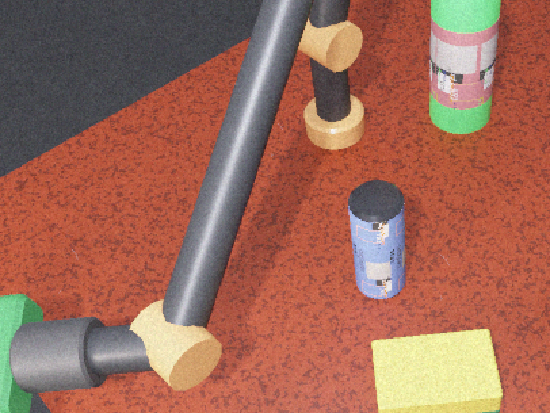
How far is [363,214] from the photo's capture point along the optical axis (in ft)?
2.532

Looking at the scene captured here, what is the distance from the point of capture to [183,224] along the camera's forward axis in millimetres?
973

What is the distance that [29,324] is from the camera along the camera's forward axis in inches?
29.97

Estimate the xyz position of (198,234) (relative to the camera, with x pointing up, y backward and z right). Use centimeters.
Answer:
(-2.5, -72.9, -6.4)

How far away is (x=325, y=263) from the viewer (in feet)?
2.980

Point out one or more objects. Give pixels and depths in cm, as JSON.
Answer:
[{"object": "sponge", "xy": [436, 377], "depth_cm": 75.9}, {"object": "can", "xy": [378, 238], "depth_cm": 78.7}]

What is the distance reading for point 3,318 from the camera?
0.769 metres

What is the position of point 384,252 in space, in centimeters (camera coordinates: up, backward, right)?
(-4.4, -80.3, 10.5)

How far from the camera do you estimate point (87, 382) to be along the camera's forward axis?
2.410 feet

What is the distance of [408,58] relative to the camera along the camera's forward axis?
1.111 meters

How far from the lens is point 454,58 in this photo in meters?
0.927
